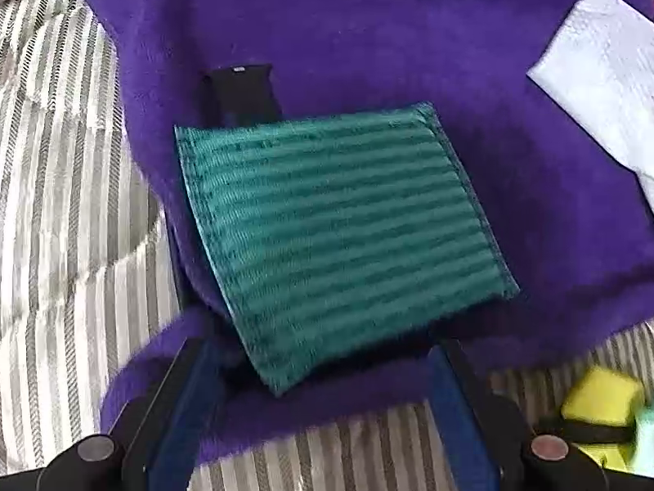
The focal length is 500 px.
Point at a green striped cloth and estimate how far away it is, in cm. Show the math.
Position in the image: (338, 221)
Opposite edges: (296, 119), (389, 340)
Span in pixels = √((389 − 296)² + (340 − 119)²) = 240 px
Actual span ≈ 8.5 cm
Depth = focal length × actual span / span in pixels = 500 × 8.5 / 240 = 17.7 cm
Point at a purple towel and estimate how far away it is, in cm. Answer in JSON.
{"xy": [379, 41], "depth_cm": 24.1}
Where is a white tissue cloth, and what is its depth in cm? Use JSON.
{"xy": [641, 114], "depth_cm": 23.4}
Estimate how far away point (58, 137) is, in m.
0.190
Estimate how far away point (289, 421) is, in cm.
13.8
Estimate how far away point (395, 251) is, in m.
0.172
